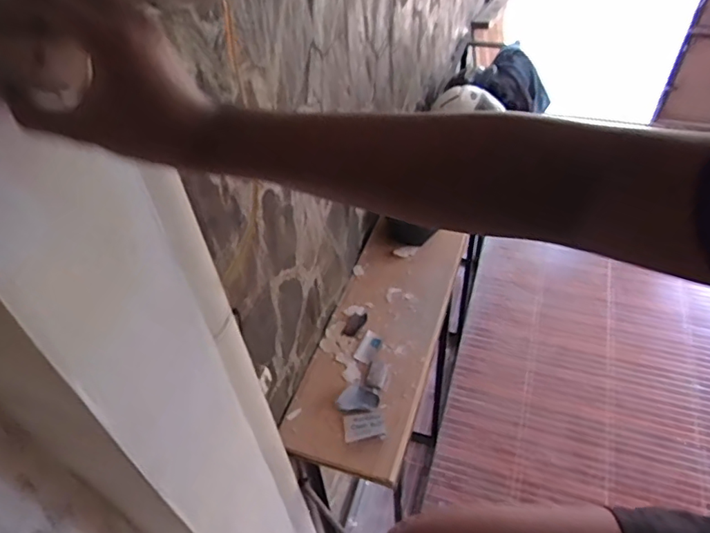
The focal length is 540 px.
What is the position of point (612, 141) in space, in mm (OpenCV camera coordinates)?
(149, -72, 312)

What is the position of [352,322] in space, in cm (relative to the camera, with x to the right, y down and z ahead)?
(-0.7, 16.0, 153.2)

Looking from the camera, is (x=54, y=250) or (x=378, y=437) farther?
(x=378, y=437)

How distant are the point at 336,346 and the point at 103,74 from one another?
122.9 cm

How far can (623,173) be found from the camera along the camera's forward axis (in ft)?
1.037

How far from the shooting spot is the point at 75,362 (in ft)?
1.415

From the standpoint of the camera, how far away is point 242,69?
0.833 metres

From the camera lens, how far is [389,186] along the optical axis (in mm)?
360

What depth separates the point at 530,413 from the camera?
8.611 feet

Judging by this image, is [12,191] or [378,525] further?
[378,525]

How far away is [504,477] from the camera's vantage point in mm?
2416

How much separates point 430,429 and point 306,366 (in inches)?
51.48

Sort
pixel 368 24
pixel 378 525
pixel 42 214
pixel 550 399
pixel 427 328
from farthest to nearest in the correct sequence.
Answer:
pixel 550 399 > pixel 378 525 > pixel 427 328 > pixel 368 24 > pixel 42 214

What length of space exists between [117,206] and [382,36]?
4.025ft

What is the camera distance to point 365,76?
4.654 feet

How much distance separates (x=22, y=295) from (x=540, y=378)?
269.9 centimetres

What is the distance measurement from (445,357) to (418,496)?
69.9cm

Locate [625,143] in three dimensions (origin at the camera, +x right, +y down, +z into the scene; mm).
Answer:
(154, -70, 308)

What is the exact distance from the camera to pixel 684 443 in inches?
94.89

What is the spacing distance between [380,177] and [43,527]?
61.8 cm

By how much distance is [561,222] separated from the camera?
1.117 feet

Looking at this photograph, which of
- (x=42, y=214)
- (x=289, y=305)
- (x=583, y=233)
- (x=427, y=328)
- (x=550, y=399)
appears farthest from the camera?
(x=550, y=399)

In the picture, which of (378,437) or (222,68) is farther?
(378,437)
